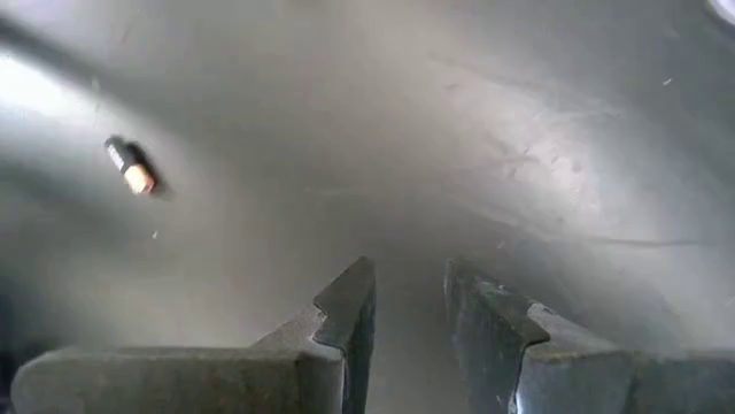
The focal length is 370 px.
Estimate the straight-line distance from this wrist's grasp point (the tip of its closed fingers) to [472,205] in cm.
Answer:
5.8

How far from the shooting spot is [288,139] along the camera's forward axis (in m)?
0.19

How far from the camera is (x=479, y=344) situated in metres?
0.08

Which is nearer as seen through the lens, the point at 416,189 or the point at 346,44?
the point at 416,189

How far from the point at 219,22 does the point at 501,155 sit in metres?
0.19

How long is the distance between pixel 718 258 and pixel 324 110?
0.544 feet

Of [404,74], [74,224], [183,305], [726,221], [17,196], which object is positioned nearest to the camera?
[726,221]

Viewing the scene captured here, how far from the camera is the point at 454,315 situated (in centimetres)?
9.2

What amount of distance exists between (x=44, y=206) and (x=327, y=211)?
0.23 metres

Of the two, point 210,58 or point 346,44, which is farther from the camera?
point 210,58

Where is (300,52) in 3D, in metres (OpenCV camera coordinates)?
(-0.037, -0.084, 0.200)

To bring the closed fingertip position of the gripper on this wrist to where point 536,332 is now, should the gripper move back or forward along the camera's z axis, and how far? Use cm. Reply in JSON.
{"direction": "back", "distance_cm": 4.7}

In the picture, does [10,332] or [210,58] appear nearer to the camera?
[210,58]

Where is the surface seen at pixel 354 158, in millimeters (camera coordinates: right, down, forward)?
(-7, -24, 177)

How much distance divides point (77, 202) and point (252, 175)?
14.9 centimetres

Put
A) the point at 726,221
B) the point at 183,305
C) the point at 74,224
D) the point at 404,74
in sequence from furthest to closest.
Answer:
1. the point at 74,224
2. the point at 183,305
3. the point at 404,74
4. the point at 726,221

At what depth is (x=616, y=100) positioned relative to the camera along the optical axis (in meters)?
0.14

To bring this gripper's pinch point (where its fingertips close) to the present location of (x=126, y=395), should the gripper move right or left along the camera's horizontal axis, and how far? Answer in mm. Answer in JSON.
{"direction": "left", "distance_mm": 34}

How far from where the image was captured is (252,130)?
8.01 inches

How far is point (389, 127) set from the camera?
173mm

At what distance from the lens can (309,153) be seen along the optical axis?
0.19 m

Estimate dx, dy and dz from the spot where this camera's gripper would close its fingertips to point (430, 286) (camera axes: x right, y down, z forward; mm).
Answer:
(15, 14, 45)

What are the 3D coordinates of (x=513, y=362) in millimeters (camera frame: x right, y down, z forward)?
(25, 26, 63)

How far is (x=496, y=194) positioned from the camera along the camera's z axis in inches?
5.90

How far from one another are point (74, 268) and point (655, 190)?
32.0 cm

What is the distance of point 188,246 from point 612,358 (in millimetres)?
210

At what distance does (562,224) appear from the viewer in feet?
0.46
